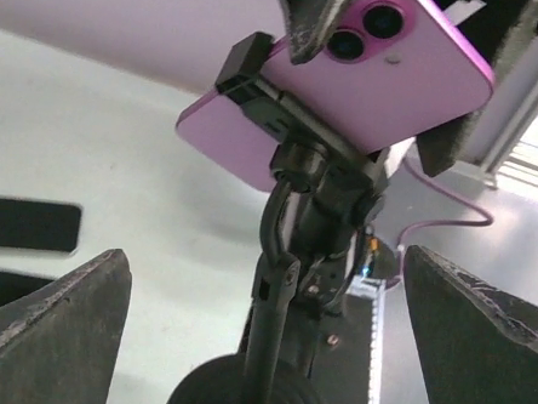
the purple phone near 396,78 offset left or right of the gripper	5 centimetres right
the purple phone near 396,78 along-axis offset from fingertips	8 centimetres
